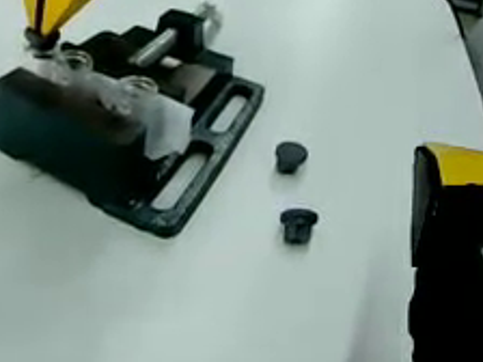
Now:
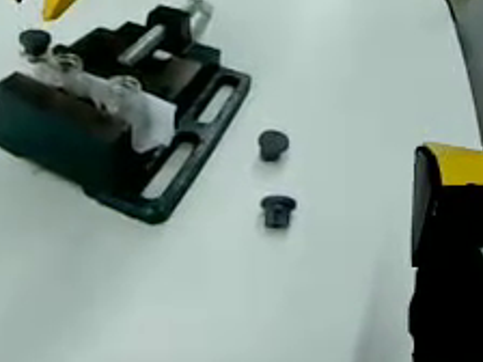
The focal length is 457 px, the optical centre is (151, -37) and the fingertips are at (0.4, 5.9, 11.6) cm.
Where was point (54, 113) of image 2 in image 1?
[59, 113]
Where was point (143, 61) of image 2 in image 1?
[153, 66]
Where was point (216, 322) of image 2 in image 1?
[232, 341]
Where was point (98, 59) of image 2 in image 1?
[106, 61]
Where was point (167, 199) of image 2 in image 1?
[179, 211]
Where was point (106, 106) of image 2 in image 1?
[118, 107]
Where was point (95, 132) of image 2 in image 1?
[106, 134]
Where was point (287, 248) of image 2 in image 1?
[306, 263]
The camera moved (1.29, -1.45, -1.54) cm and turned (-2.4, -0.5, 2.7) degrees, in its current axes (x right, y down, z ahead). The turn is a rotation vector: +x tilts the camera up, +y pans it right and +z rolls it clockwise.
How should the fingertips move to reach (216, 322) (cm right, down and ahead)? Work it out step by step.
Same point in image 1: (232, 341)
Lens distortion: too large to triangulate
Estimated depth ≈ 16.0 cm
Right of the camera ≈ 3.0 cm
Down from the camera ≈ 16.5 cm
From the fingertips = (right, down, depth) − fingertips = (3.0, 16.5, 16.0) − (0.4, 5.9, 11.6) = (2.6, 10.6, 4.4) cm
Between the fingers? no
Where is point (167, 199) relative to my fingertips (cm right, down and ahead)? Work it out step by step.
Same point in image 1: (179, 211)
Lens distortion: too large to triangulate
Estimated depth ≈ 22.6 cm
Right of the camera ≈ 0.9 cm
Down from the camera ≈ 12.9 cm
From the fingertips = (right, down, depth) − fingertips = (0.9, 12.9, 22.6) − (0.4, 5.9, 11.6) = (0.5, 7.0, 11.0) cm
Between the fingers? no
